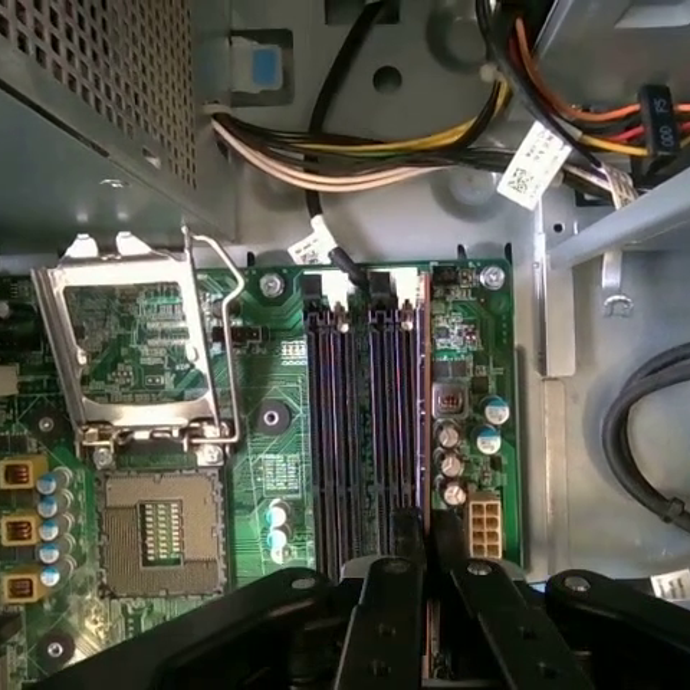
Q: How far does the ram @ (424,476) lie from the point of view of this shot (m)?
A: 0.175 m
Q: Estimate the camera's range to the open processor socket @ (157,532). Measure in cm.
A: 18.7 cm
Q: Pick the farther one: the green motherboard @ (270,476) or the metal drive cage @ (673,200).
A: the green motherboard
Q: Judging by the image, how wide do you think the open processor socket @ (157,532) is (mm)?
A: 40 mm
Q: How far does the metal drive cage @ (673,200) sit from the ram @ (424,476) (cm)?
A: 10.5 cm
